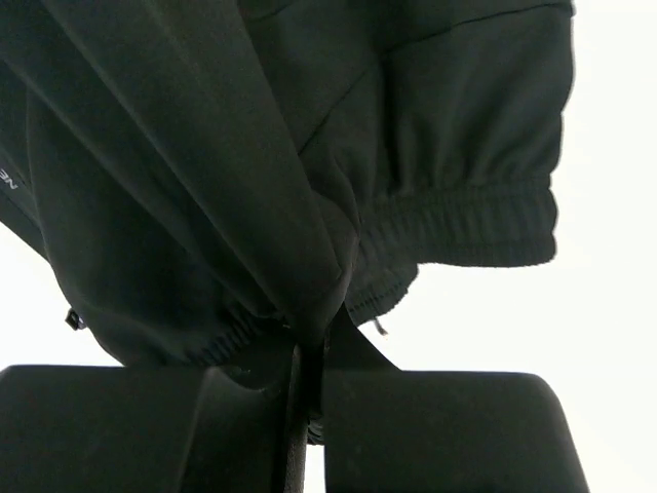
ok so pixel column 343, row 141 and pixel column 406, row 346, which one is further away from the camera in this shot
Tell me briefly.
Probably pixel column 406, row 346.

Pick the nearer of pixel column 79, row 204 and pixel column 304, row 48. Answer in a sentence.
Pixel column 79, row 204 sits closer.

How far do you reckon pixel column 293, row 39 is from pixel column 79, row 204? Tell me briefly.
About 10 cm, straight-line.

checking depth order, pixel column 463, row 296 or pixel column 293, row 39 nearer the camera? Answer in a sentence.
It looks like pixel column 293, row 39 is nearer.

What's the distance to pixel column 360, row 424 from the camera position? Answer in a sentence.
The camera is 3 cm from pixel column 360, row 424.

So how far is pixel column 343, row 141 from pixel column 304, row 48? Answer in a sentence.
I get 4 cm.

